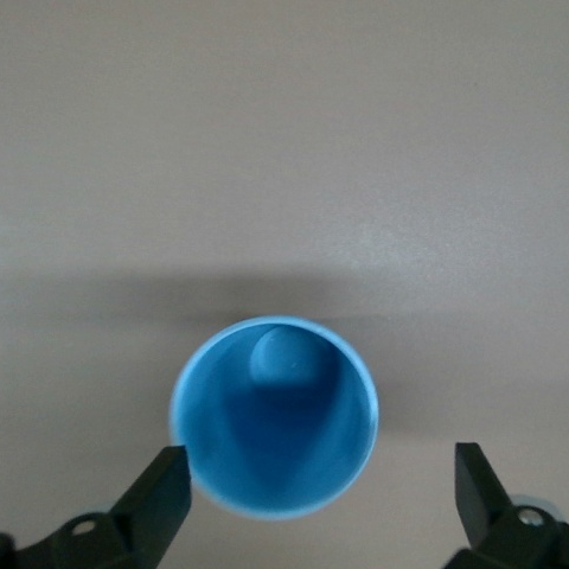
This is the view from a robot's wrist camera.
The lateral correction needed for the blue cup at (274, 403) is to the left.
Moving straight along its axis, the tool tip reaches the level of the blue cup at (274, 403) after 4.3 inches.
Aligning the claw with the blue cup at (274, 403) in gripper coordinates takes 1.4 inches left and 0.9 inches down.
